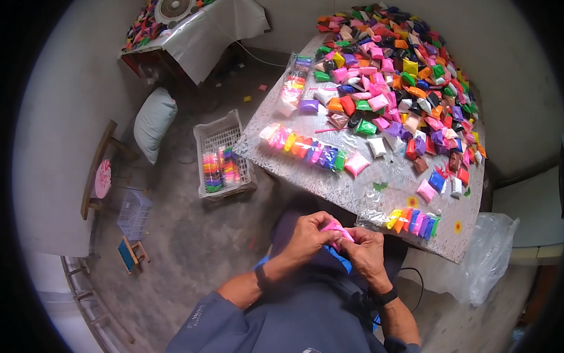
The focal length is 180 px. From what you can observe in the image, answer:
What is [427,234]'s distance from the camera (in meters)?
0.39

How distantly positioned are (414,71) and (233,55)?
4.758 feet

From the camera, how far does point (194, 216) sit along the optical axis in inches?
45.42

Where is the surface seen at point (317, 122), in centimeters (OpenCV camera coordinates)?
(10.9, -17.1, 55.5)

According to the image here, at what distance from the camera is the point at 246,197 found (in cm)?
115.4

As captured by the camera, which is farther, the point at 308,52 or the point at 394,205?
the point at 308,52

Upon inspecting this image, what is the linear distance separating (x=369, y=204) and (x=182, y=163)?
55.56 inches

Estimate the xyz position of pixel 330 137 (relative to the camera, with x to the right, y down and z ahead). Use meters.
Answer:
(0.145, -0.120, 0.538)

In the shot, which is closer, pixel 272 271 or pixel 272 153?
pixel 272 271

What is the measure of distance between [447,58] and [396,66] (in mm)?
292

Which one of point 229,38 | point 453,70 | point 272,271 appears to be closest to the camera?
point 272,271

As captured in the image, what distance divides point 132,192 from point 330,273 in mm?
1640

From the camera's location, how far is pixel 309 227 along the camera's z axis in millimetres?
340

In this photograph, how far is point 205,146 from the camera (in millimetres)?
1289

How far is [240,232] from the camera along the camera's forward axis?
1108mm

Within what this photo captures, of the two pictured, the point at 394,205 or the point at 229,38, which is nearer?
the point at 394,205

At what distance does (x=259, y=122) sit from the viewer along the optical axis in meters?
0.59

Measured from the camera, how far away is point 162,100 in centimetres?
83.8

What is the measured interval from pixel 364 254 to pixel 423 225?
27.3 centimetres

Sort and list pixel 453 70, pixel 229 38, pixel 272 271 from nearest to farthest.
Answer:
pixel 272 271 < pixel 453 70 < pixel 229 38

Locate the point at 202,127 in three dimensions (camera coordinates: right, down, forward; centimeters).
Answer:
(-58.5, -36.1, 123.4)

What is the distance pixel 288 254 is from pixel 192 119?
5.128ft

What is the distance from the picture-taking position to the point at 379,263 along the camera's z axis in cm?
27.6
